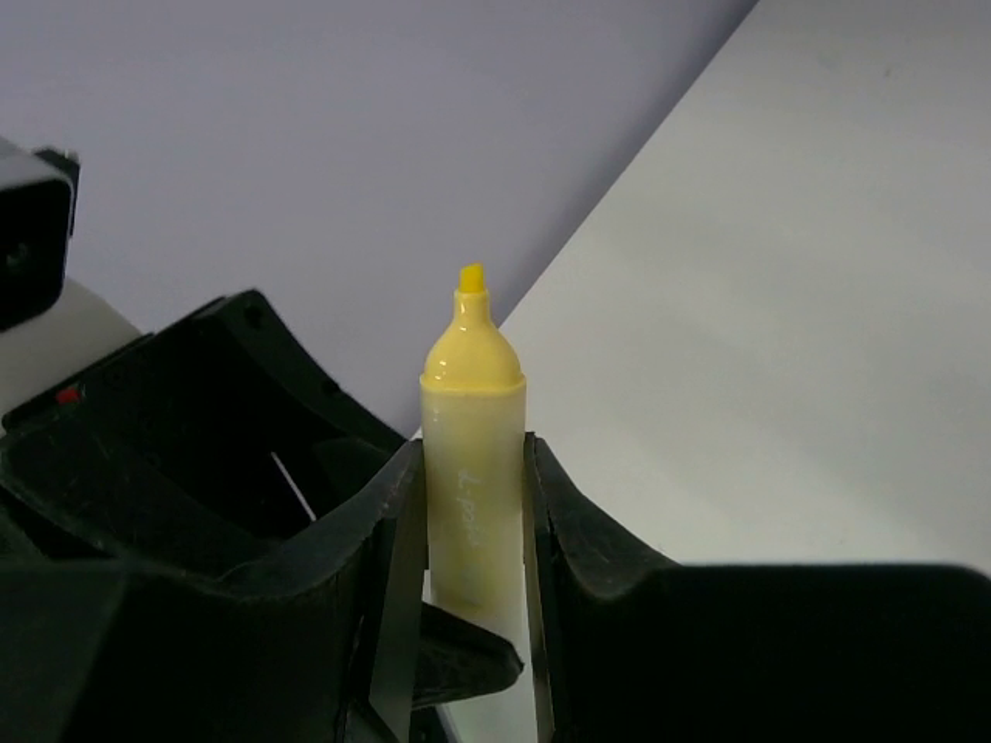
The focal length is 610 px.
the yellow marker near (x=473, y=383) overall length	8 centimeters.
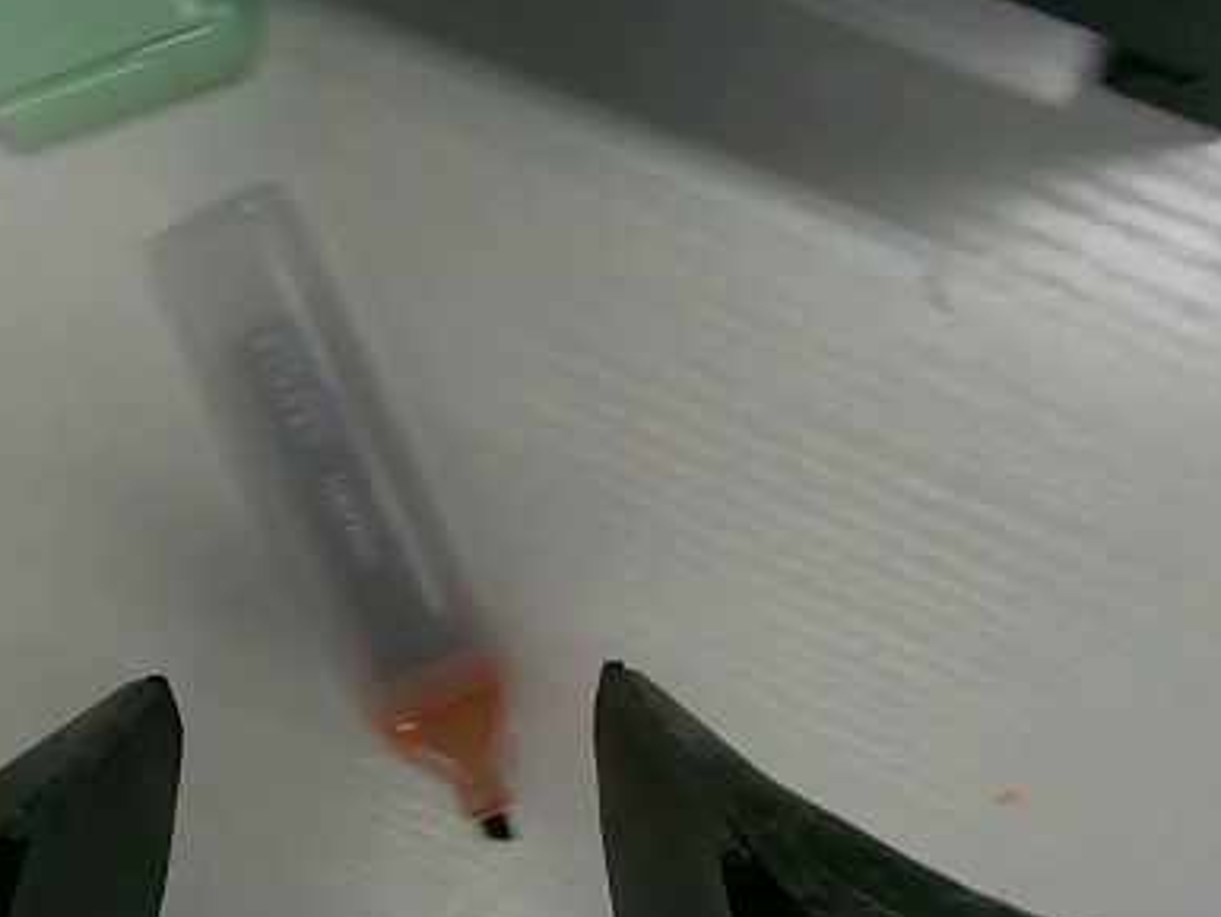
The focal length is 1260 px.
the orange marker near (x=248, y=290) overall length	10 centimeters.
